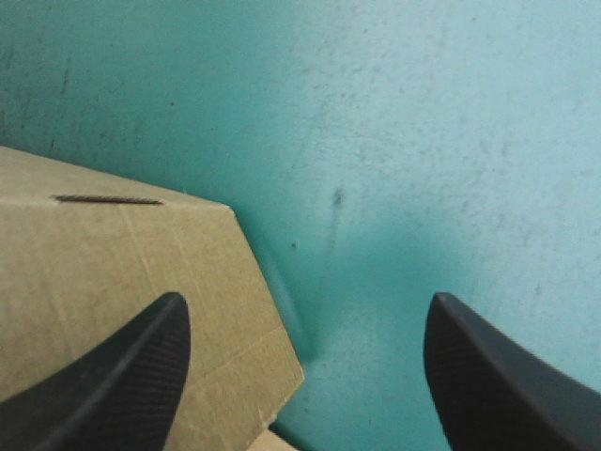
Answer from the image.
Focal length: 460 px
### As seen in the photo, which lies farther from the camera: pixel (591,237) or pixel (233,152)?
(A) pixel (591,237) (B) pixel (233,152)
(B)

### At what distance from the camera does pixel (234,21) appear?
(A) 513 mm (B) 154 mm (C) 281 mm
(C)

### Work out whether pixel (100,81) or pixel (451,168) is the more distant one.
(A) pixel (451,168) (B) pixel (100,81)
(B)

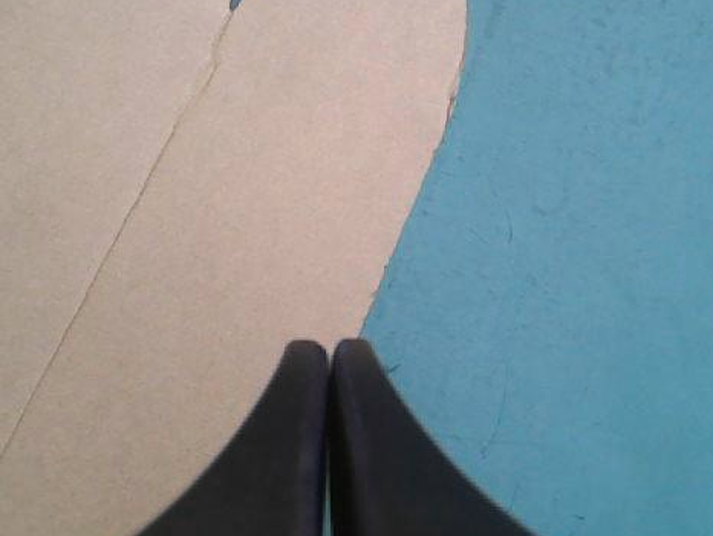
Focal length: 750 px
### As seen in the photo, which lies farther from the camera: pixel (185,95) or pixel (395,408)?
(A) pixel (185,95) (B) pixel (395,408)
(A)

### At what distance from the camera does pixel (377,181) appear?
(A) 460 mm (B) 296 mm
(B)

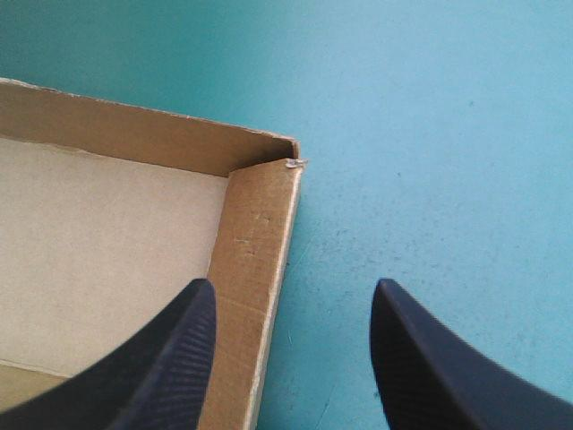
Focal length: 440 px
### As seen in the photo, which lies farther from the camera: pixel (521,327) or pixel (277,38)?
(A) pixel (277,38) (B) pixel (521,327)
(A)

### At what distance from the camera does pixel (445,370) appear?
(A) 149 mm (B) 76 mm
(B)

